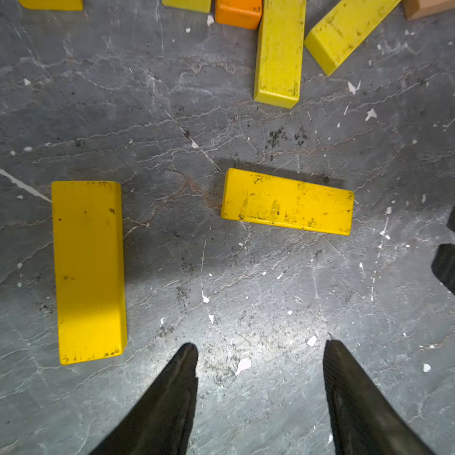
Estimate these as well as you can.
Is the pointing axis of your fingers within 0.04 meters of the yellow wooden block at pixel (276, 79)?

no

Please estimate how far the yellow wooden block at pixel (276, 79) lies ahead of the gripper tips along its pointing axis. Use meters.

0.122 meters

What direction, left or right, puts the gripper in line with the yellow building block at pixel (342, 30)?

right

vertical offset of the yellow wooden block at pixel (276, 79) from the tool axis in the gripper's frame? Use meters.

up: 0.088 meters

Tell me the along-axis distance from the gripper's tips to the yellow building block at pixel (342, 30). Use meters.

0.152 meters

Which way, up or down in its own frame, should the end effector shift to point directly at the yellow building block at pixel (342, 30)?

up

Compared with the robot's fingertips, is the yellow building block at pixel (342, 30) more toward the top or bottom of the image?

top

